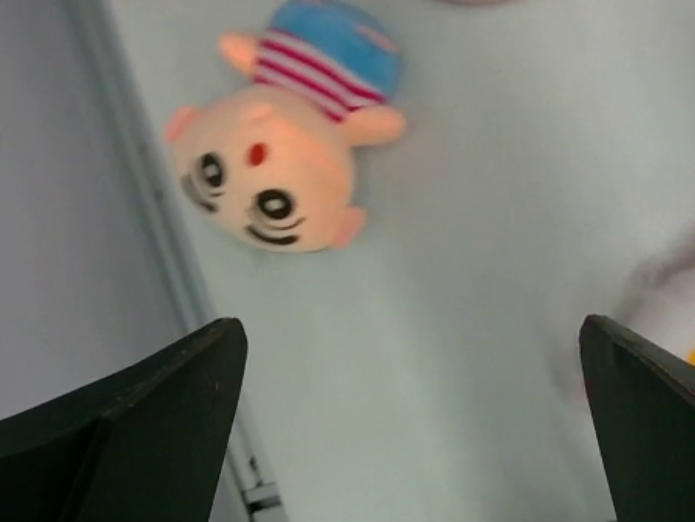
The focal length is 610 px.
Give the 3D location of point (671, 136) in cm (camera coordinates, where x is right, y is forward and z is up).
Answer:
(20.0, 35.4, 7.7)

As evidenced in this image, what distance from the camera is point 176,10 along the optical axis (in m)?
0.485

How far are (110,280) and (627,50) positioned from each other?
42.1 centimetres

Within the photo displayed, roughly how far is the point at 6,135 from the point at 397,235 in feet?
0.995

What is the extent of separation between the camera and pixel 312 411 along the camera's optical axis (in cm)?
45.2

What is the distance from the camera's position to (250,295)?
46.8cm

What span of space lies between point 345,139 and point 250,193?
6.9cm

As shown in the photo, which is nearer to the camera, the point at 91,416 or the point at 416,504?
the point at 91,416

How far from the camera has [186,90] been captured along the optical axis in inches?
19.09

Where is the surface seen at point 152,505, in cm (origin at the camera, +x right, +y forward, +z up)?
(-3.2, 10.2, -4.0)

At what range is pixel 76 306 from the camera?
471mm

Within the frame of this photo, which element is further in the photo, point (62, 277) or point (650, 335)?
point (62, 277)

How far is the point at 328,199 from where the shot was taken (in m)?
0.369

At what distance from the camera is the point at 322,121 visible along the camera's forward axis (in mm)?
371

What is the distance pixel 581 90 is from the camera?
1.223 feet

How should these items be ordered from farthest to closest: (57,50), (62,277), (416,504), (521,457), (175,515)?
(57,50)
(62,277)
(416,504)
(521,457)
(175,515)

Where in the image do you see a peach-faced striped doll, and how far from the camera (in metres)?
(281,138), 0.355 metres

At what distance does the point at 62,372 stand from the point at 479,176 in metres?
0.320
